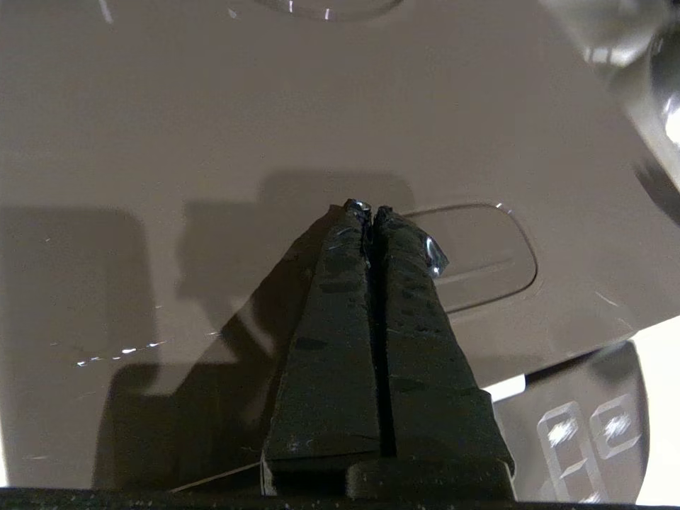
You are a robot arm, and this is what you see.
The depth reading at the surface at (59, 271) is 15.5 centimeters.
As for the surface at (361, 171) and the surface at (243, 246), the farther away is the surface at (361, 171).
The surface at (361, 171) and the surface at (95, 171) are 11.0 centimeters apart.
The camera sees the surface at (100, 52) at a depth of 19.8 centimeters.
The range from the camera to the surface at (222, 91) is 20.8 centimeters.
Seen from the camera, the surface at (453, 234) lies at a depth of 19.8 centimeters.
